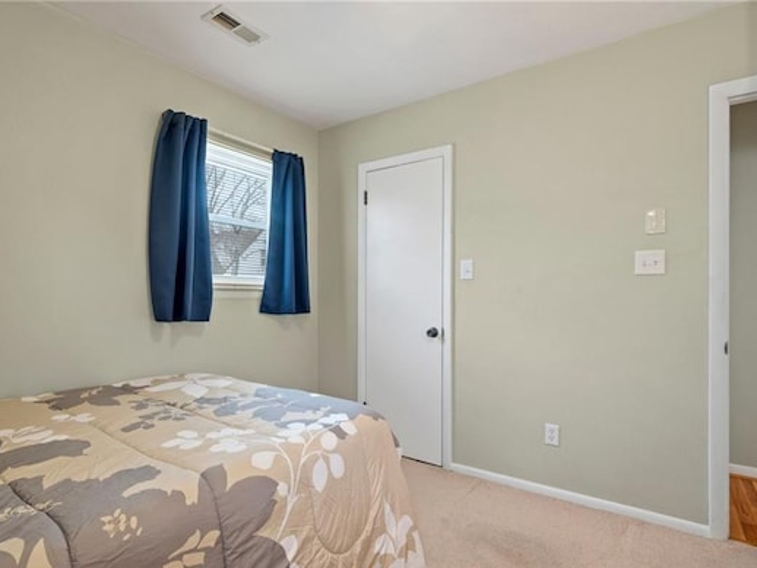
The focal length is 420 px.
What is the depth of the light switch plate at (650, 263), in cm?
211.7
